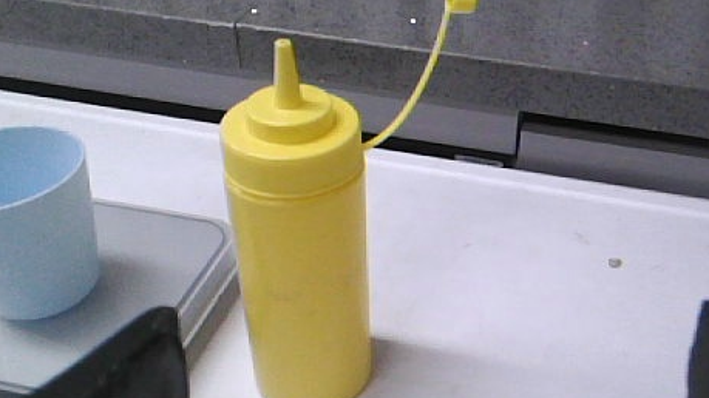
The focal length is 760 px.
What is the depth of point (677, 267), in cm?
50.6
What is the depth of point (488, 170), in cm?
59.5
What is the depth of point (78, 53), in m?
0.640
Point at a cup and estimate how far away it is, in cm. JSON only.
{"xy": [20, 216], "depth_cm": 34.8}
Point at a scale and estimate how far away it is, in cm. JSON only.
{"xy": [172, 259], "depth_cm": 44.1}
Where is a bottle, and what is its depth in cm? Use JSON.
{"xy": [292, 139], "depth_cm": 31.8}
